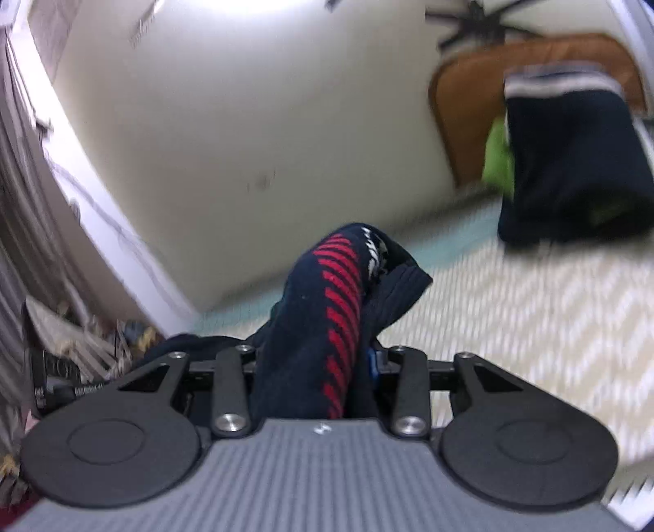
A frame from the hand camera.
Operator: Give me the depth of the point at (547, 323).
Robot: 7.0 in.
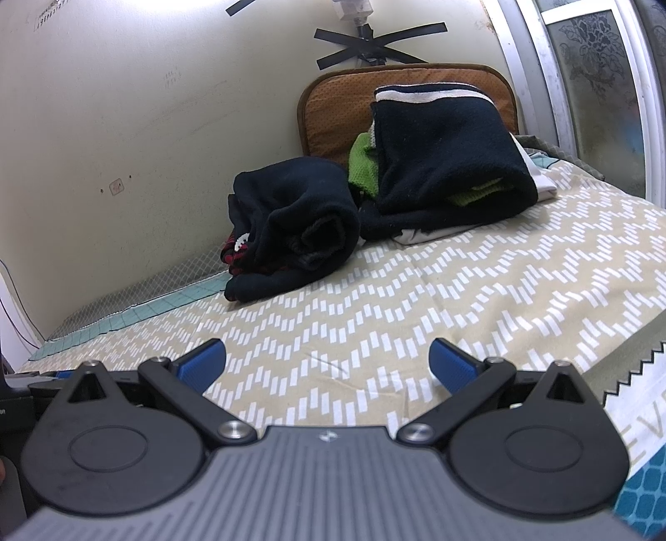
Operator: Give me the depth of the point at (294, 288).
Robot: 10.9 in.
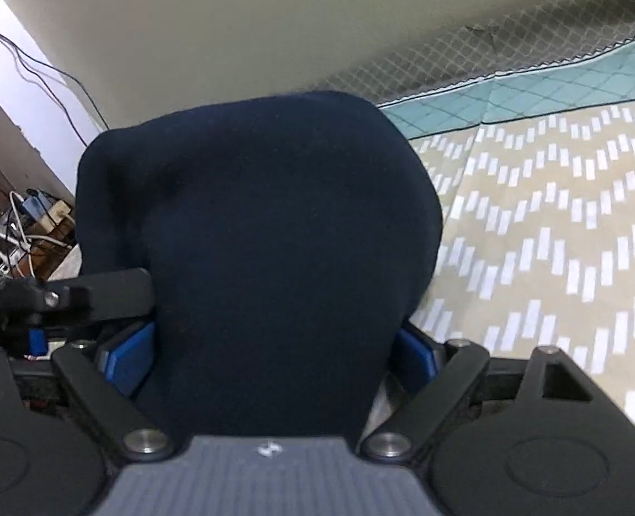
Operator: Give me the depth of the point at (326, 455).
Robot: 2.4 in.
